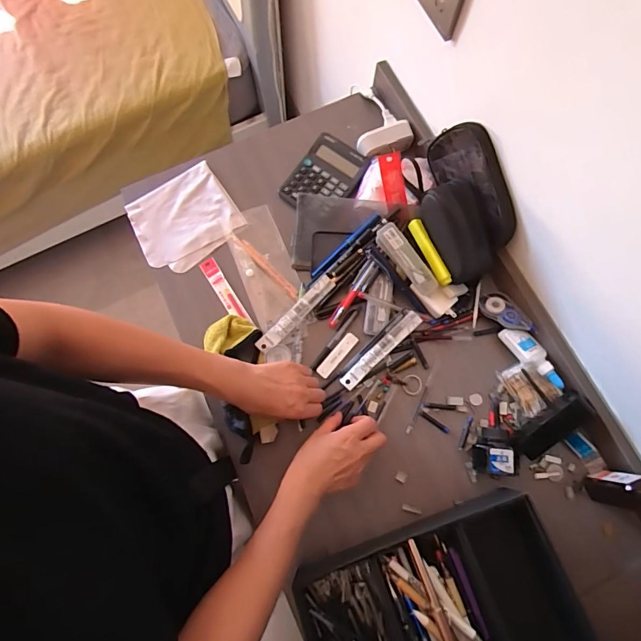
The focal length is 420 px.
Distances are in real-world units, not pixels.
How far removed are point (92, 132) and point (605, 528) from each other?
1.381 meters

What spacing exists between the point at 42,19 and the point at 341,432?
147.0cm

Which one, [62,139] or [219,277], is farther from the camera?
[62,139]

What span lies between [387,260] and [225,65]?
2.904 ft

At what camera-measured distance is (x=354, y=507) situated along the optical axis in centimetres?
59.1

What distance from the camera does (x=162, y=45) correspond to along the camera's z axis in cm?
120.6

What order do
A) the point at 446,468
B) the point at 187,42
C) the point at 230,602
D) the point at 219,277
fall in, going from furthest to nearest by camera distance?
the point at 187,42 > the point at 219,277 > the point at 446,468 > the point at 230,602

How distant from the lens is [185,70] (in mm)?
1169

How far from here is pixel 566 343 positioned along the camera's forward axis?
1.980 feet

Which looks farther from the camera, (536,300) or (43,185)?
(43,185)

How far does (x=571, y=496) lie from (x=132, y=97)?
1.321m

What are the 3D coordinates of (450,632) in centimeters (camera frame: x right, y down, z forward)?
(14.8, 35.6, 48.0)

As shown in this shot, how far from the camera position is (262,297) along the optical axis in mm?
658

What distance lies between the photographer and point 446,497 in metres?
0.592

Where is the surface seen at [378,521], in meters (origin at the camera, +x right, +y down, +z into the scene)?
(0.080, 0.277, 0.580)

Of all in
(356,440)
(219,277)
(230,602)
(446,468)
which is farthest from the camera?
(219,277)

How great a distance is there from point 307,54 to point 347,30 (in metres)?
0.131

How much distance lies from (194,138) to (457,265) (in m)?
1.038

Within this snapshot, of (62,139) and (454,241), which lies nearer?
(454,241)

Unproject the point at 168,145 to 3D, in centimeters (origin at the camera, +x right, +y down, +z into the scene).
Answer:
(-46.4, -53.5, 128.8)

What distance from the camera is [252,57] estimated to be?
1174 millimetres

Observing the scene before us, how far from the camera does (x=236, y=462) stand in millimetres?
560

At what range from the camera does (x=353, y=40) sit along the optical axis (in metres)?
1.107
